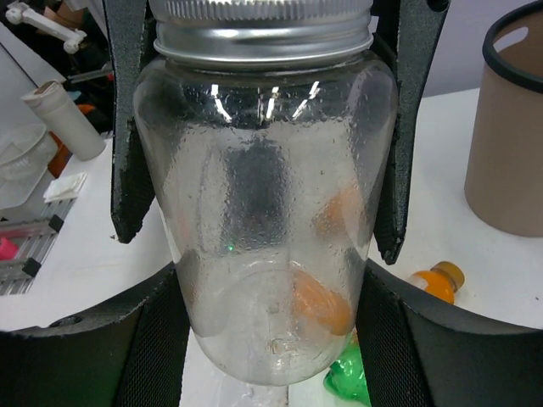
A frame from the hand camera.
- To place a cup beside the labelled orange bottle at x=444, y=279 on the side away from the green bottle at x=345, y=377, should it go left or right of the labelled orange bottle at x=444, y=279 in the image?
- right
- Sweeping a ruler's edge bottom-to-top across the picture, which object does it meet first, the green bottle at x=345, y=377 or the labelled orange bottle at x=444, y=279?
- the green bottle
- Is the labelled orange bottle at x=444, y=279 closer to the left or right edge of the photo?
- right
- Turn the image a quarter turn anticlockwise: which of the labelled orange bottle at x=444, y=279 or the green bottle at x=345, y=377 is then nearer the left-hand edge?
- the labelled orange bottle
